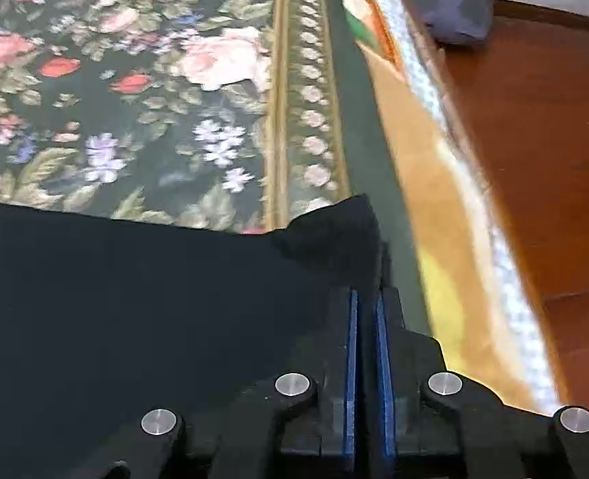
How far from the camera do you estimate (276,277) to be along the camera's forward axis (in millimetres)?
171

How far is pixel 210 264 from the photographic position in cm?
17.3

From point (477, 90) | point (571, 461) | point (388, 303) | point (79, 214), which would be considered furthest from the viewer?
point (477, 90)

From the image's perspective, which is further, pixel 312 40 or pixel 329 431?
pixel 312 40

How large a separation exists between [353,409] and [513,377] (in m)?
0.125

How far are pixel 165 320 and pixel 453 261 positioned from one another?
130mm

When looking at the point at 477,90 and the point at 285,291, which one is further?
the point at 477,90

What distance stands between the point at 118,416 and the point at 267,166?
13.5cm

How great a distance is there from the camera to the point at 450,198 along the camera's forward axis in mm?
214

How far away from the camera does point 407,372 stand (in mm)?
83

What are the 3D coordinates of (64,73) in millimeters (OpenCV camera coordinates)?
(-175, -114, 263)

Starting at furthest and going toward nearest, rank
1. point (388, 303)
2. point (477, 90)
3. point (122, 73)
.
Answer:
point (477, 90), point (122, 73), point (388, 303)

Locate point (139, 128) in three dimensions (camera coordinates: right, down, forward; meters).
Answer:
(-0.088, -0.059, 0.220)

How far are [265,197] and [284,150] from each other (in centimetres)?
3.0

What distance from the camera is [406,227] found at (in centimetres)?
19.7

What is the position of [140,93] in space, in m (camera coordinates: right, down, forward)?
(-0.096, -0.085, 0.236)

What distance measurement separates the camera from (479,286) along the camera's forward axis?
7.35 inches

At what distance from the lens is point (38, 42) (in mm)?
283

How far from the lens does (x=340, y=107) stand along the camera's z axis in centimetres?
23.5

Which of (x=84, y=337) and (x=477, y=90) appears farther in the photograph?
(x=477, y=90)

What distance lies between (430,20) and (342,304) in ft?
4.348

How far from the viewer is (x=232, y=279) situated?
0.170 meters

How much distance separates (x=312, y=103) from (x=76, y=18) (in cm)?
25.5
